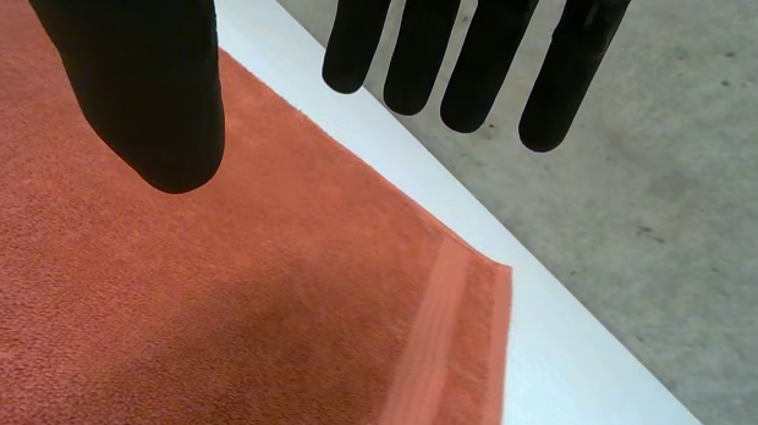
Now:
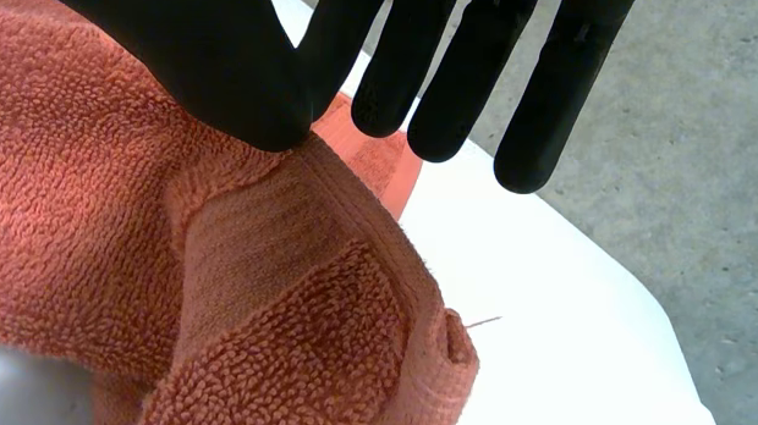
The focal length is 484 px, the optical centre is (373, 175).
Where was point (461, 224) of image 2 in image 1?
[539, 373]
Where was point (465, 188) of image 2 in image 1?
[544, 332]
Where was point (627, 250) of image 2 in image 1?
[714, 413]
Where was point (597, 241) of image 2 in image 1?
[679, 396]
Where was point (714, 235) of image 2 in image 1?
out of view
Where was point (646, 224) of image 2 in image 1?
[735, 388]
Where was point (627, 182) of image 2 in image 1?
[714, 341]
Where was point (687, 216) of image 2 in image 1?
out of view
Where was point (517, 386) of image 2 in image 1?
out of view
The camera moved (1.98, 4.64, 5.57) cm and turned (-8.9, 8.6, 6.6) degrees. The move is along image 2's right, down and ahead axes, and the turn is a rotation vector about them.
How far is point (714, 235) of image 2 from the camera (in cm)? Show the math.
Same point in image 1: out of view, so can't triangulate
Depth ≈ 48.7 cm
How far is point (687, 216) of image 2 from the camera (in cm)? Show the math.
Same point in image 1: out of view, so can't triangulate
Depth ≈ 49.2 cm
